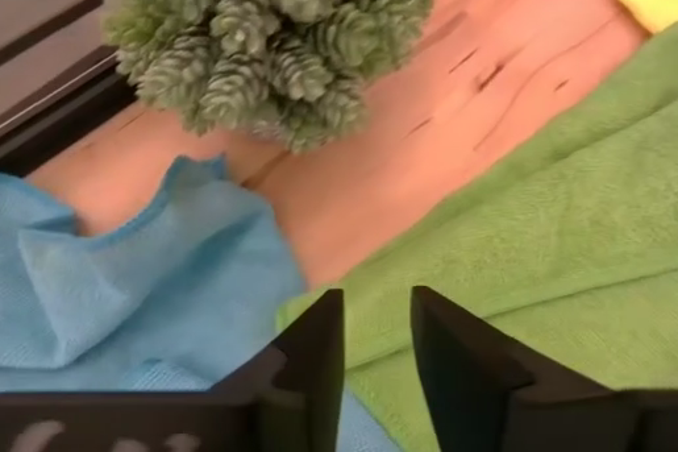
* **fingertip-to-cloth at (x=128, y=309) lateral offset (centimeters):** left: 10.0
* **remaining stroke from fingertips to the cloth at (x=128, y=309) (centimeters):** 6.4
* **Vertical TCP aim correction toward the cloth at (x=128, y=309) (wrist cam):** down
